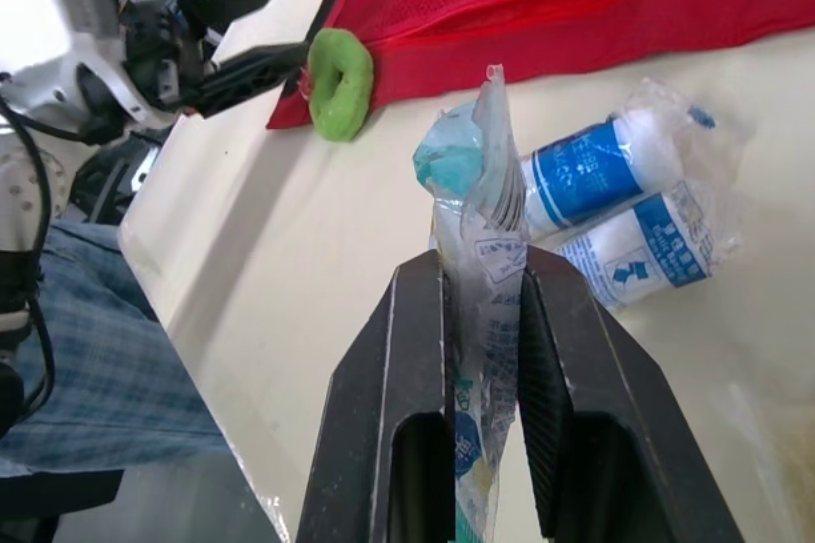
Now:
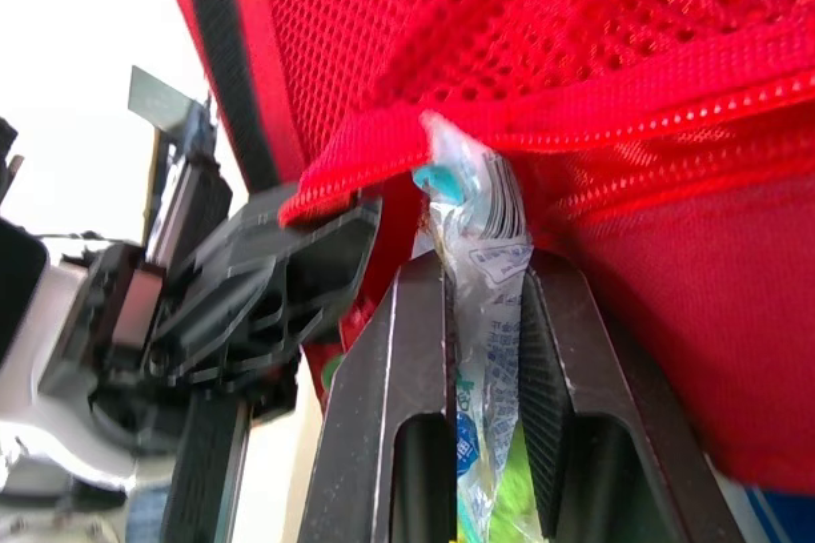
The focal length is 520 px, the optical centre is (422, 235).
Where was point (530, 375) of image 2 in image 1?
on the gripper
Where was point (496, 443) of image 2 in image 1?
moved
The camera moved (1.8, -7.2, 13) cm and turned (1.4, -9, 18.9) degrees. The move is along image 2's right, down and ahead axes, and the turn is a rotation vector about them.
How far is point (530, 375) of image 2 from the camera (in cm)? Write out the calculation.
Match in image 1: it moves with the camera, so can't triangulate
Depth by eye ~ 7.3 cm
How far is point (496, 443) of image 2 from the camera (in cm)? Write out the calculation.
Match in image 1: it moved, so can't triangulate
Depth by eye ~ 8.8 cm
